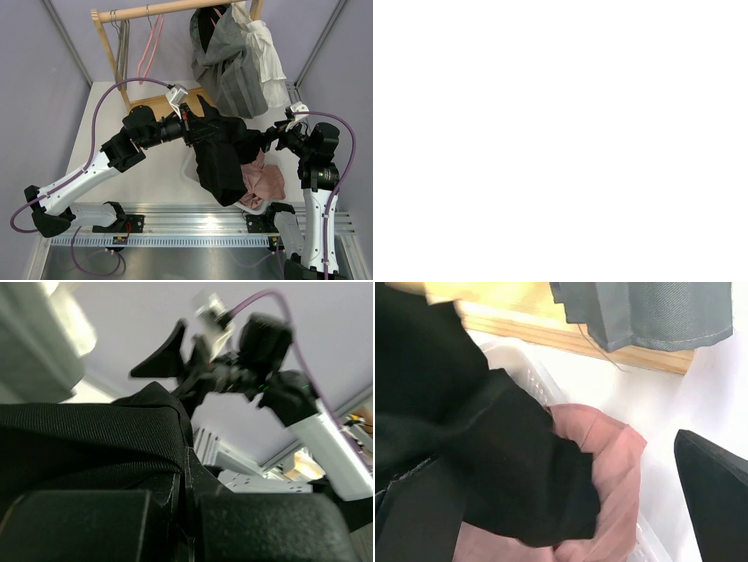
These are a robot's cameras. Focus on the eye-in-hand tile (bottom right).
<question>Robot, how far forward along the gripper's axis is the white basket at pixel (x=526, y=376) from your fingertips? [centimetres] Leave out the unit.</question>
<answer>20.0</answer>
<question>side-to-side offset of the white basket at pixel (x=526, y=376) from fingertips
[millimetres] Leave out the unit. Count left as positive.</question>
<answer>59</answer>
